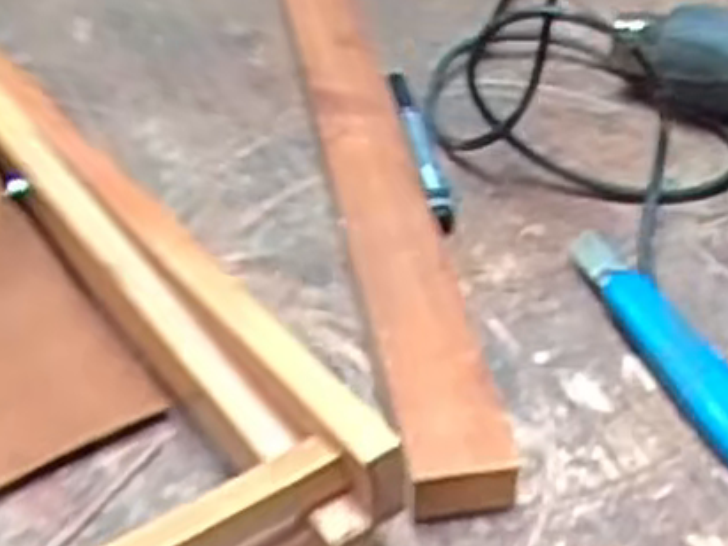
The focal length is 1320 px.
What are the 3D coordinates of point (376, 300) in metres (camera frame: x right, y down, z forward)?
(0.006, 0.014, 0.665)

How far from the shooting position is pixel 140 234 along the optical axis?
2.145ft

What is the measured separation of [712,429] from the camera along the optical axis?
608mm

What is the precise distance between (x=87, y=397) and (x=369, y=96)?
0.255 meters

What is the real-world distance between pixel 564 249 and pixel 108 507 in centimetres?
27.8

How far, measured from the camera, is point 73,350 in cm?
66.3

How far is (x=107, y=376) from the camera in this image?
0.655 meters

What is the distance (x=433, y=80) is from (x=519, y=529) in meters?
0.340

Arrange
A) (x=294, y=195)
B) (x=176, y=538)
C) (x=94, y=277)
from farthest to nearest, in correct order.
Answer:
(x=294, y=195) > (x=94, y=277) > (x=176, y=538)

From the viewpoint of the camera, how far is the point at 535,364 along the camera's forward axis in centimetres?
65.2

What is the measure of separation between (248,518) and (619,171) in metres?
0.350

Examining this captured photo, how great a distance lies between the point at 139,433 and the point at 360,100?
253 mm

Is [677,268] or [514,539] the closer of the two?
[514,539]

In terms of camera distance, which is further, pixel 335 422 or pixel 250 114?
pixel 250 114

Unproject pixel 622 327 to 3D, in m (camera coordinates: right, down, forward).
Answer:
(0.130, 0.027, 0.660)

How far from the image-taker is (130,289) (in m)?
0.651

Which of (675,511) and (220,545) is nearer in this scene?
(220,545)

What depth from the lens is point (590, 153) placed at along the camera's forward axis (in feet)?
2.563

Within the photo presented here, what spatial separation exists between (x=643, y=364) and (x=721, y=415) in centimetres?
5.2

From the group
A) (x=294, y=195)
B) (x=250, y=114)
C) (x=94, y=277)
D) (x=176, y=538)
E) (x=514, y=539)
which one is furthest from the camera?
(x=250, y=114)

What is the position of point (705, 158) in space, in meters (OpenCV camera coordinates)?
(0.198, -0.066, 0.758)

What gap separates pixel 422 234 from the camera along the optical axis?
2.263ft

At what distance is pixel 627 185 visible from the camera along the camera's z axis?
75.6 cm
